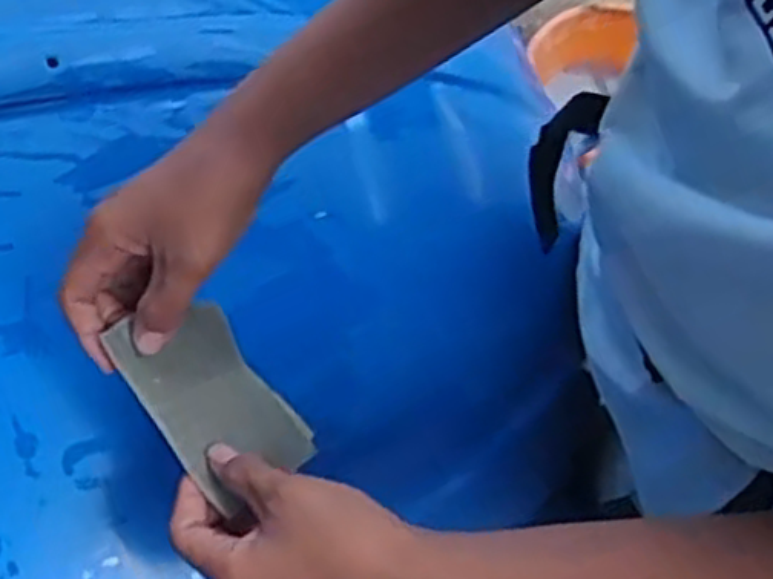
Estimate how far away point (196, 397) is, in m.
0.533
